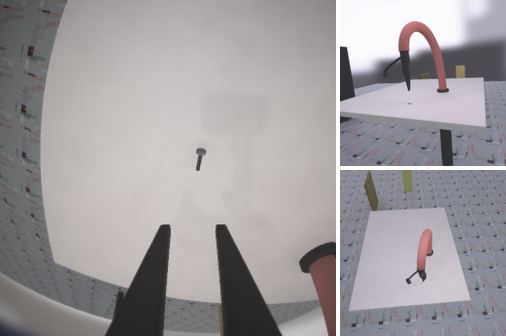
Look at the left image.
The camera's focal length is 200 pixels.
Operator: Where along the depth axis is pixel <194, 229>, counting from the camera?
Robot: approximately 25.7 cm
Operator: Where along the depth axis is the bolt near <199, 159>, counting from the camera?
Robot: approximately 18.7 cm
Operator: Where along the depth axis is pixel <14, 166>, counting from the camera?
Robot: approximately 104.6 cm
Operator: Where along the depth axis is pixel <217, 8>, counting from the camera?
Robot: approximately 11.6 cm
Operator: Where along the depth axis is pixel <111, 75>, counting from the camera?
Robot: approximately 15.5 cm
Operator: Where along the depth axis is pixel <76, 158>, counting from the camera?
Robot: approximately 20.8 cm
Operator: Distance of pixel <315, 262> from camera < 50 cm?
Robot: yes
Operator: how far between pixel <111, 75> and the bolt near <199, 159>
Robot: approximately 11.2 cm
